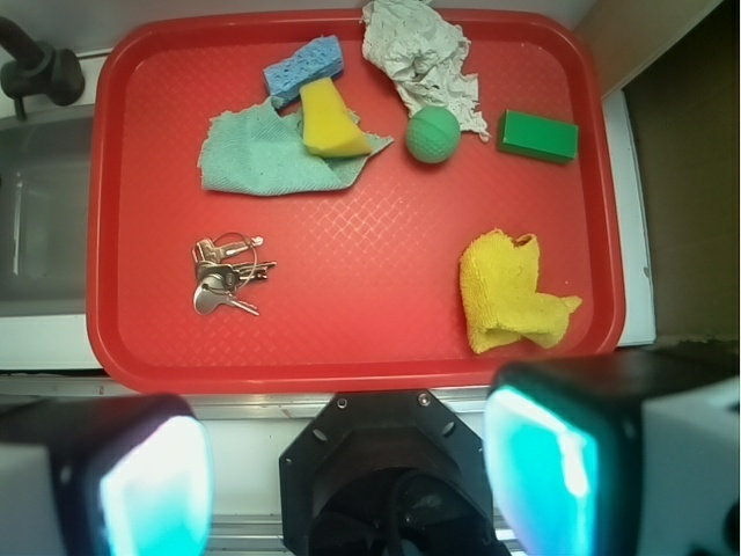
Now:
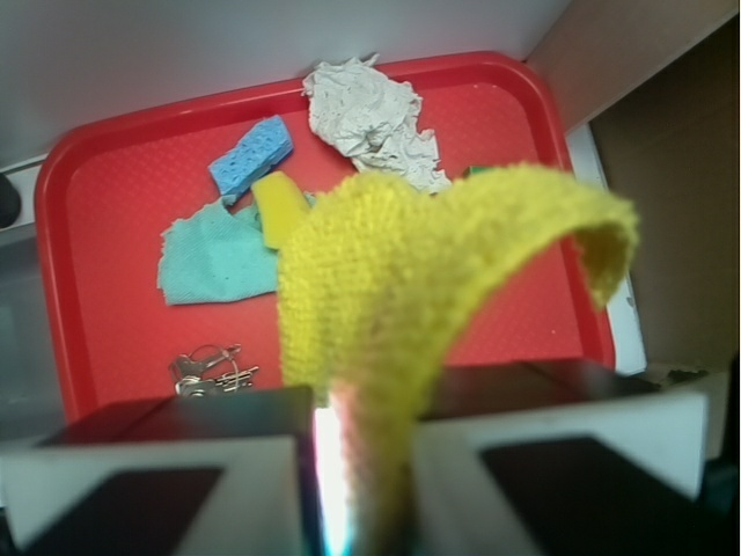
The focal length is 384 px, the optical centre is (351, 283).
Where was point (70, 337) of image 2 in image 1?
[105, 207]
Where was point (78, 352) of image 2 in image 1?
[110, 222]
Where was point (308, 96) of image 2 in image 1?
[365, 24]
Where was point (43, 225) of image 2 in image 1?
[102, 104]
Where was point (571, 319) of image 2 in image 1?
[586, 274]
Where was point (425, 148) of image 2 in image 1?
[467, 88]
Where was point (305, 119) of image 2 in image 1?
[358, 47]
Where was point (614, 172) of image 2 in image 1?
[644, 144]
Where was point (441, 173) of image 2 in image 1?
[478, 114]
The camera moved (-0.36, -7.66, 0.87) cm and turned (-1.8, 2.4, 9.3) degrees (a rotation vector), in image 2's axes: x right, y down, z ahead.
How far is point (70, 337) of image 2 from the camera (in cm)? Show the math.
Same point in image 1: (105, 207)
Lens distortion: too large to triangulate
Depth by eye ≈ 27.3 cm
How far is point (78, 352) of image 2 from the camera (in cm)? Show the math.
Same point in image 1: (110, 222)
Lens distortion: too large to triangulate
Depth by eye ≈ 27.5 cm
